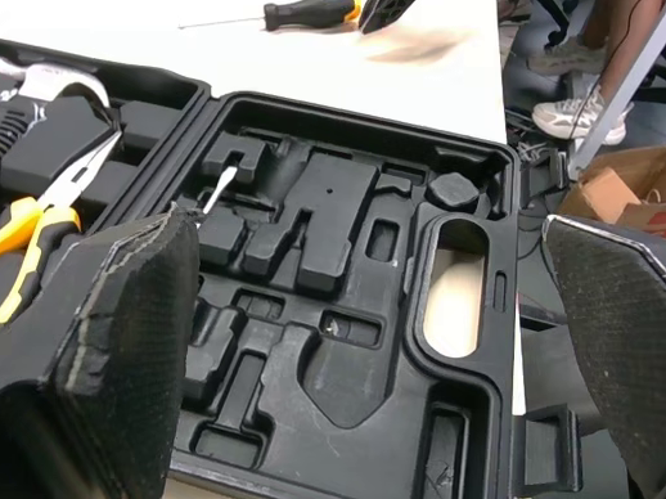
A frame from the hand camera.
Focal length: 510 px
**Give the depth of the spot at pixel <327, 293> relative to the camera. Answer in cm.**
25.3 cm

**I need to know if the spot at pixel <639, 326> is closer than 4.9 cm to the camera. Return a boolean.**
false

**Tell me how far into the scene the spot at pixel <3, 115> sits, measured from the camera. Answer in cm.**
30.3 cm

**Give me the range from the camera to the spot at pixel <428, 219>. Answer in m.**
0.278 m

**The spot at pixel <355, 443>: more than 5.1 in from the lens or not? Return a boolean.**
true

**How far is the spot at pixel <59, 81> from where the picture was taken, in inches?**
13.1 in

